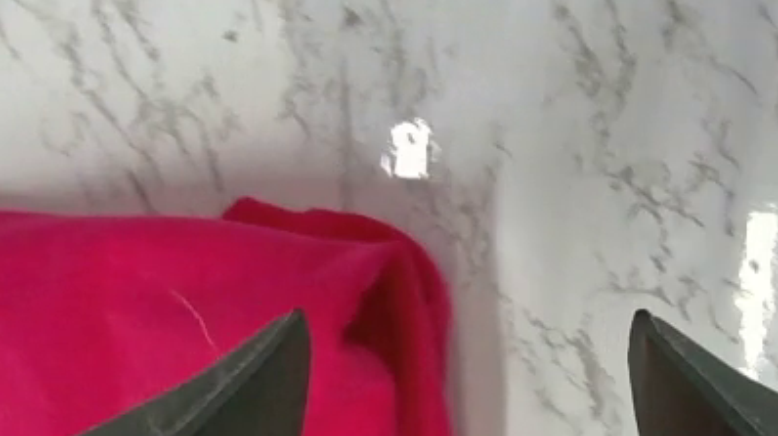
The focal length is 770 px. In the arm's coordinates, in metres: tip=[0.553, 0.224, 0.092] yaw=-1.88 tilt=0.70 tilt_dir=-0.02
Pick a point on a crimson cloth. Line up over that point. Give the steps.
Crimson cloth: at (14, 329)
Spot straight below the gripper: (527, 253)
Gap right in the image ~ -0.146 m
Gap up in the image ~ -0.023 m
Image right, in the arm's axes = (cos(yaw), sin(yaw)) = (cos(-1.88), sin(-1.88)) = (-0.304, -0.953)
Image up, in the arm's axes = (-sin(yaw), cos(yaw)) = (0.953, -0.304)
Move = gap right * image right + gap up * image up = -0.146 * (-0.304, -0.953) + (-0.023) * (0.953, -0.304) = (0.022, 0.146) m
Target = tip + move = (0.553, 0.224) + (0.022, 0.146) = (0.575, 0.370) m
Length of the move = sqrt(0.022**2 + 0.146**2) = 0.148 m
Lined up to begin with (within 0.02 m)? 0.148 >= 0.02, so no
